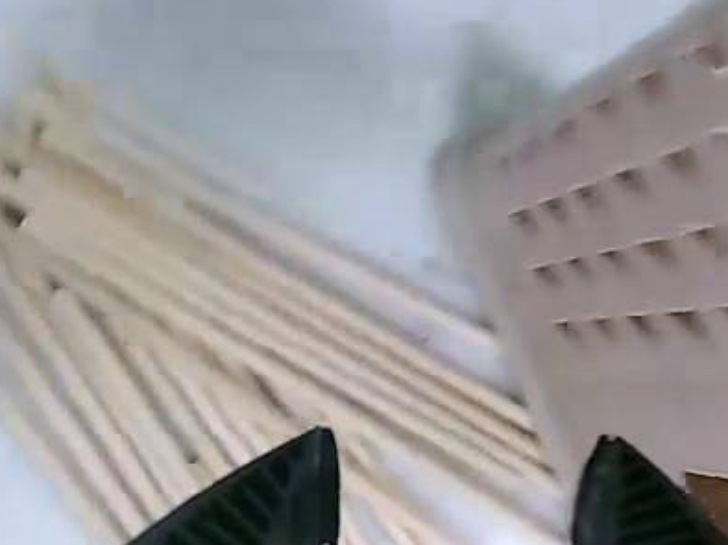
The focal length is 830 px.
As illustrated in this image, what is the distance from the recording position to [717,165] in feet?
0.46

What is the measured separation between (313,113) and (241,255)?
4.7cm

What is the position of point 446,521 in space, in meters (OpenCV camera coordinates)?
(0.024, 0.073, 0.241)

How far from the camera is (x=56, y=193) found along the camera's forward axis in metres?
0.23

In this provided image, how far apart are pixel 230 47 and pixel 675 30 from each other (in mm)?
137

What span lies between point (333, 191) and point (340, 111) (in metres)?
0.02

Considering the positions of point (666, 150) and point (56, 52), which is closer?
point (666, 150)

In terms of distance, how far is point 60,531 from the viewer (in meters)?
0.22

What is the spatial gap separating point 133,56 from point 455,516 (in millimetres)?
160

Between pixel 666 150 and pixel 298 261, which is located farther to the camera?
pixel 298 261

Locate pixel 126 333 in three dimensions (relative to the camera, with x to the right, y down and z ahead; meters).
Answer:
(-0.064, 0.016, 0.225)

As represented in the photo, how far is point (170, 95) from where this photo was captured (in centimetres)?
23.7

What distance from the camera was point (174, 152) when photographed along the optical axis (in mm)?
235

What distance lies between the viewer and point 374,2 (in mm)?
254

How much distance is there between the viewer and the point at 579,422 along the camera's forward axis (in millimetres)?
222

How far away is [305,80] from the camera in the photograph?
0.809 ft

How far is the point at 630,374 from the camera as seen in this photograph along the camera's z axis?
19.0 centimetres

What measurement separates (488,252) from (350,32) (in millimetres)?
78

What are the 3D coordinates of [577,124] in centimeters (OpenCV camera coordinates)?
(4.4, -3.1, 17.5)
